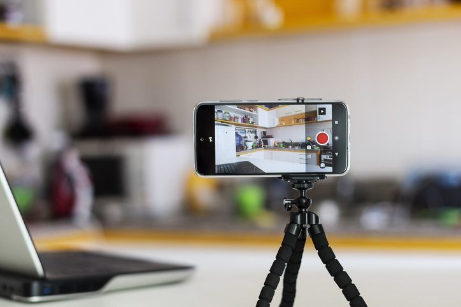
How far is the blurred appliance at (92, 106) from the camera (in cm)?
306.6
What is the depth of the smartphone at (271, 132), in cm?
72.5
